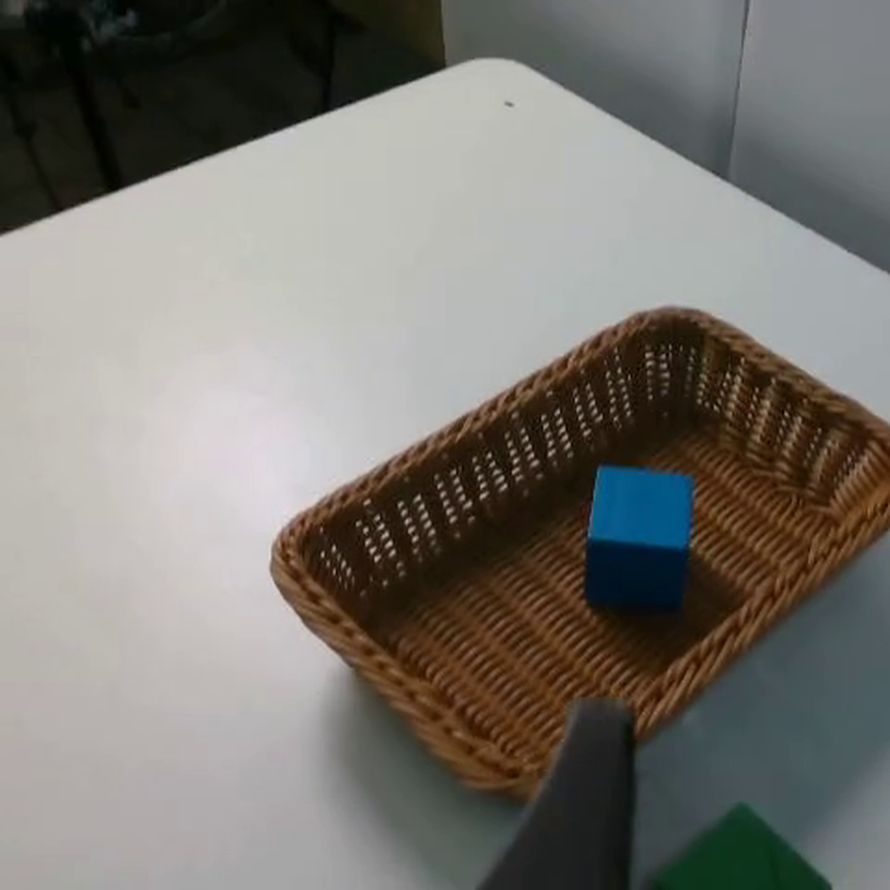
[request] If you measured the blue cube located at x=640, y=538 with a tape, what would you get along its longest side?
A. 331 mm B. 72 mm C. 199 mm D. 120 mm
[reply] B. 72 mm
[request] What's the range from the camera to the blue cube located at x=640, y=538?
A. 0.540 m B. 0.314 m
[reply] A. 0.540 m
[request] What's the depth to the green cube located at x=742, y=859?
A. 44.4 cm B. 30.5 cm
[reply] A. 44.4 cm
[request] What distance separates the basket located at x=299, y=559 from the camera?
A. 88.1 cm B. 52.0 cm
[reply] B. 52.0 cm
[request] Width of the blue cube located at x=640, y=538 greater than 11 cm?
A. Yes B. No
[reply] B. No
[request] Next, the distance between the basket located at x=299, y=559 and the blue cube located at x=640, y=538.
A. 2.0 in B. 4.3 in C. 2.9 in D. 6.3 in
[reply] D. 6.3 in
